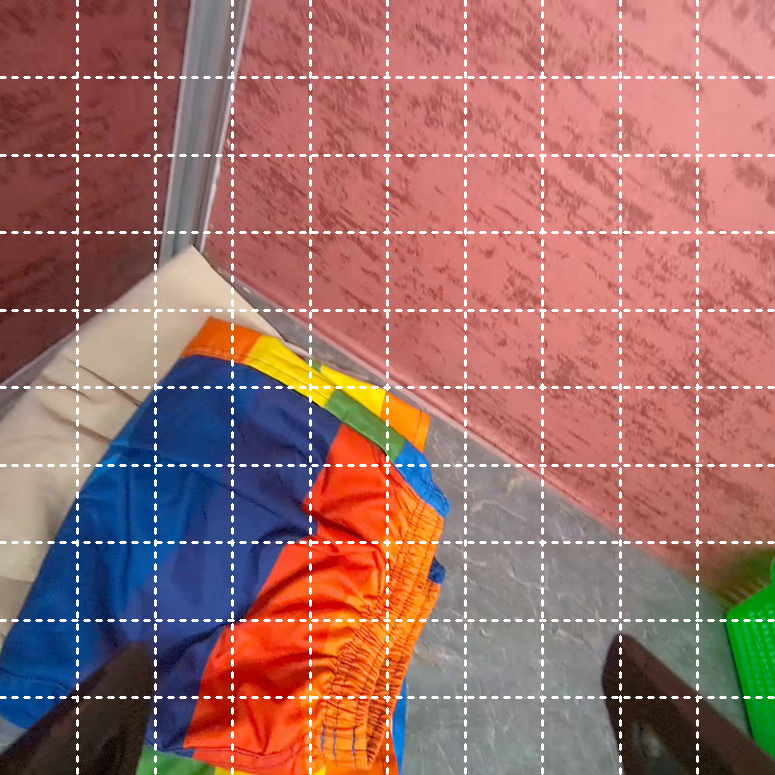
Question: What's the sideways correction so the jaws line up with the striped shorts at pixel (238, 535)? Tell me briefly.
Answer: Roughly 9.2 centimetres left.

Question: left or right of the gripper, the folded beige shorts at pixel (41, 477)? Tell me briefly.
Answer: Hmm, left.

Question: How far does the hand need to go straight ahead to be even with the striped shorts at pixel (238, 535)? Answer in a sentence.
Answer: The striped shorts at pixel (238, 535) are 18.1 centimetres ahead.

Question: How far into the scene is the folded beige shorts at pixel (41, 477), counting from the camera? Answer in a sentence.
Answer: That's 29.9 centimetres.

